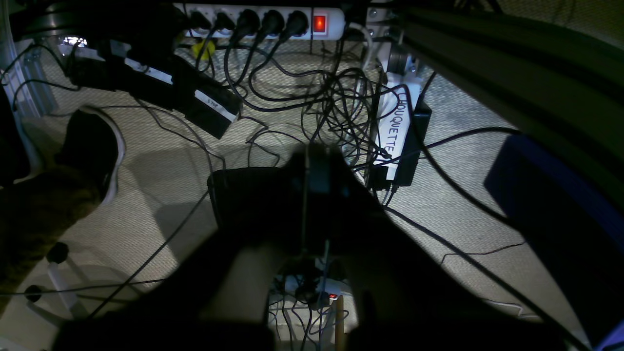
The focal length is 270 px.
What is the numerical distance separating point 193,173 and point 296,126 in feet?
0.981

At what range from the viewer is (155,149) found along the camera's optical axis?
0.638m

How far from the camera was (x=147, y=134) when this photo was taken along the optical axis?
61.7 centimetres

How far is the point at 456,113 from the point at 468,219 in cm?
36.2

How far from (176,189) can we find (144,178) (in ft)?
0.274

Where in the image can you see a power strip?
(335, 24)

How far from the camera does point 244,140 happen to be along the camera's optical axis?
0.608 m

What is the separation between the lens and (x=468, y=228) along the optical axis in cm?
81.5

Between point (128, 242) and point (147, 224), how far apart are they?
119 mm

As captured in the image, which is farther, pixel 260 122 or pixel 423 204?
pixel 423 204

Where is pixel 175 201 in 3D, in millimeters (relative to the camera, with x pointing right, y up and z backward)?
(-387, -63, -720)

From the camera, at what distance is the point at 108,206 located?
741 millimetres

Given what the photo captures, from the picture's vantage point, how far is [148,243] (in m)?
0.817

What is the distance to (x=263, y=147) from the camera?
0.613 meters

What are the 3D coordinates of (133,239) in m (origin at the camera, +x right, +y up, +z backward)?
(-0.565, -0.188, -0.808)

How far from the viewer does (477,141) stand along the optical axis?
63.8 cm

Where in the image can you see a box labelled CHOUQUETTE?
(393, 132)
